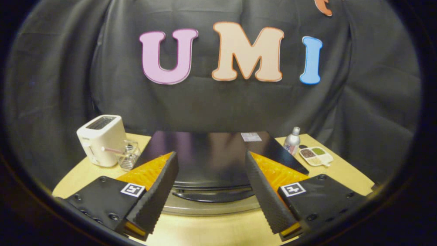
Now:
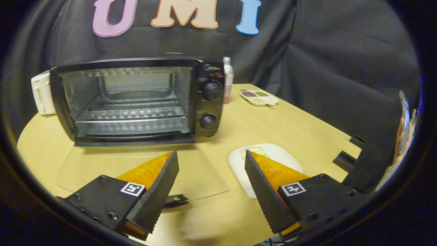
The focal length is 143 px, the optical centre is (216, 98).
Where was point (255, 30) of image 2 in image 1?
[318, 78]
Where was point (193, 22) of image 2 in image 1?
[257, 74]
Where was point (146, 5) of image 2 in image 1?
[201, 47]
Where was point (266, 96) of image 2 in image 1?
[323, 154]
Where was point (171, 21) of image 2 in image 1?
[234, 73]
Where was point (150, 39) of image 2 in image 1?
[211, 92]
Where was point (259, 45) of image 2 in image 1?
[320, 95]
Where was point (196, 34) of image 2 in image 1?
[259, 87]
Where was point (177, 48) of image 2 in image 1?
[242, 102]
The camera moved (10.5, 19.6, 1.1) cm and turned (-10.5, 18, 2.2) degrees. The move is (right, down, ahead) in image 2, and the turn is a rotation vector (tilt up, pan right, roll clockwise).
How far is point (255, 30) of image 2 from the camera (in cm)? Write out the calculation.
In image 1: (318, 78)
Lens distortion: too large to triangulate
Depth ≈ 77.8 cm
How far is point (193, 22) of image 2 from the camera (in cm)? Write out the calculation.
In image 1: (257, 74)
Lens distortion: too large to triangulate
Depth ≈ 64.8 cm
